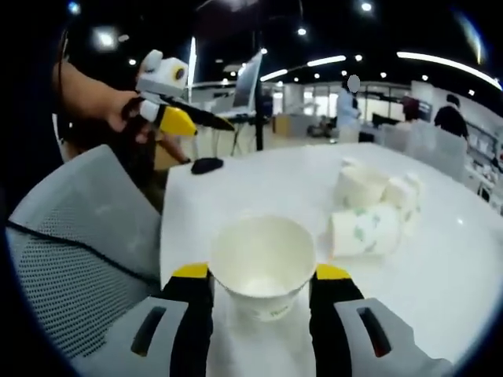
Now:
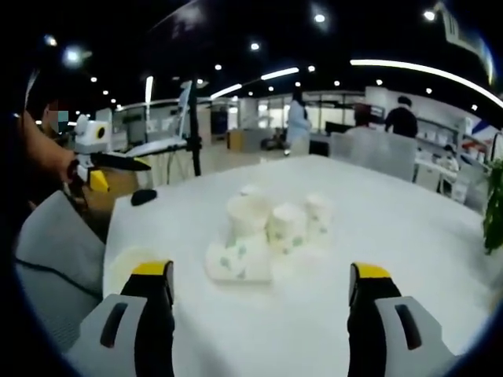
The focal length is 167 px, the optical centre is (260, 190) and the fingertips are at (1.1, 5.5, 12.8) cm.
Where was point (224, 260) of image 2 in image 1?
[357, 230]
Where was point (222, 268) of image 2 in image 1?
[353, 239]
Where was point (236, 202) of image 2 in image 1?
[347, 170]
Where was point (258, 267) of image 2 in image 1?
[387, 238]
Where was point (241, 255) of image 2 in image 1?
[376, 224]
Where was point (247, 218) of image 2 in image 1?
[368, 186]
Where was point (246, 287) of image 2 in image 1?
[364, 264]
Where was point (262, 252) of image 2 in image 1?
[393, 221]
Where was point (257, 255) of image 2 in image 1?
[389, 224]
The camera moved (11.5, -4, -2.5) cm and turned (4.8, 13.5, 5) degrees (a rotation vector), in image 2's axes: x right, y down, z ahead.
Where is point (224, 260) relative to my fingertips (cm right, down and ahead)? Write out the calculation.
Match in image 1: (357, 230)
Lens distortion: too large to triangulate
Depth by eye ≈ 19.5 cm
Right of the camera ≈ -4.6 cm
Down from the camera ≈ 8.9 cm
Offset = (right, down, depth) - fingertips = (-4.6, 8.9, 19.5) - (1.1, 5.5, 12.8) = (-5.7, 3.4, 6.7) cm
Is that point where the fingertips would close? no
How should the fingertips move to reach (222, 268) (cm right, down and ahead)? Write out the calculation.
Match in image 1: (353, 239)
Lens distortion: too large to triangulate
Depth by eye ≈ 19.3 cm
Right of the camera ≈ -4.9 cm
Down from the camera ≈ 9.9 cm
Offset = (right, down, depth) - fingertips = (-4.9, 9.9, 19.3) - (1.1, 5.5, 12.8) = (-6.0, 4.4, 6.5) cm
Is that point where the fingertips would close? no
